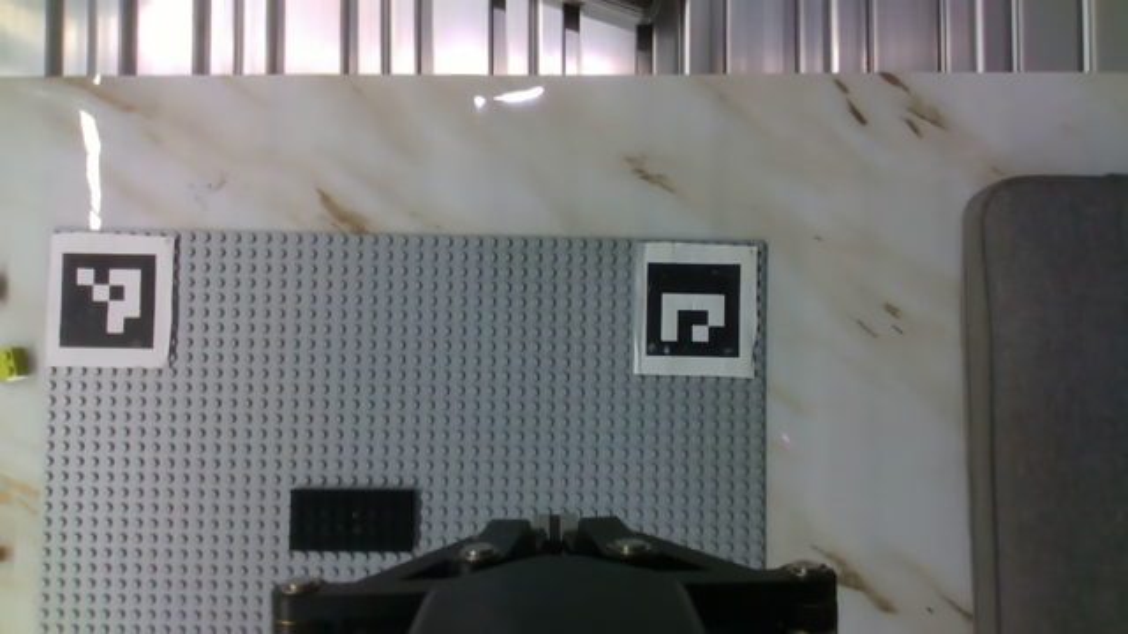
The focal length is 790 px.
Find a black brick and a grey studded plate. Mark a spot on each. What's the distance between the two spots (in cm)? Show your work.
Black brick: at (353, 518), depth: about 41.8 cm
Grey studded plate: at (441, 405), depth: about 42.4 cm
Difference in the image plane: about 7.3 cm
Depth difference = 42.4 - 41.8 = 0.6 cm
Distance = sqrt(difference in the image plane^2 + depth difference^2) = sqrt(7.3^2 + 0.6^2) = 7.3 cm
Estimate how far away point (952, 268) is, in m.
0.427
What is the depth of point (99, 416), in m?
0.425
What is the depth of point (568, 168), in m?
0.429
